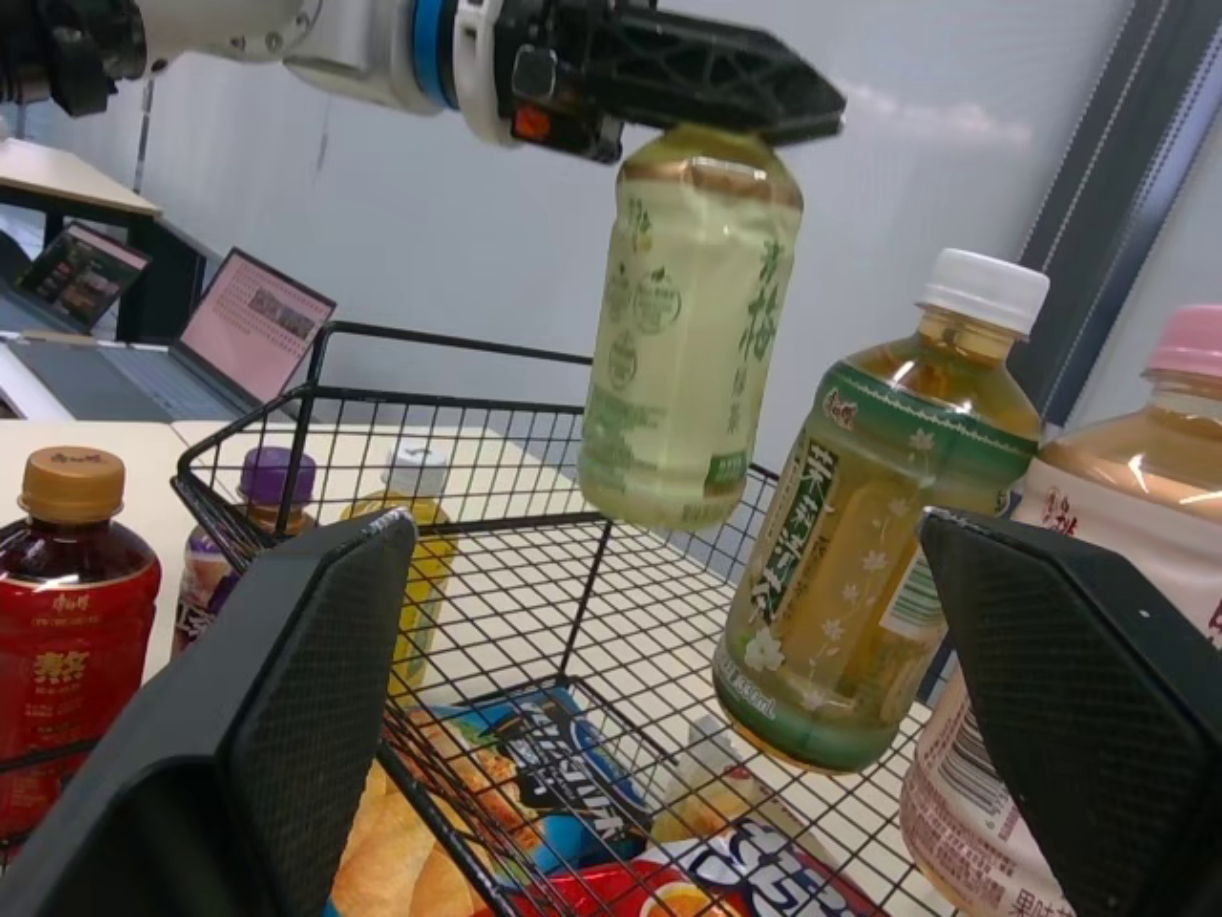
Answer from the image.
If a divider is placed between the laptop and the pink cap @ (1190, 344), on which side of it in the image does the pink cap @ (1190, 344) end up, right or left?

right

If pixel size alone were used to judge real size, would that method underestimate or overestimate the purple-capped bottle @ (210, 577) relative to the white-capped yellow bottle @ (711, 201)?

underestimate

If a loop walks image rows from top to bottom, which of the laptop or the purple-capped bottle @ (210, 577) does it hit first?

the laptop

Sweeping a ruler's edge top-to-bottom across the picture, which object does it meet first, the laptop or the purple-capped bottle @ (210, 577)?

the laptop

Knock the white-capped yellow bottle @ (711, 201) into the gold cap @ (73, 482): which way does the gold cap @ (73, 482) go on camera, left or right?

left

Is it wrong to say the white-capped yellow bottle @ (711, 201) isn't to the left of the laptop?

no

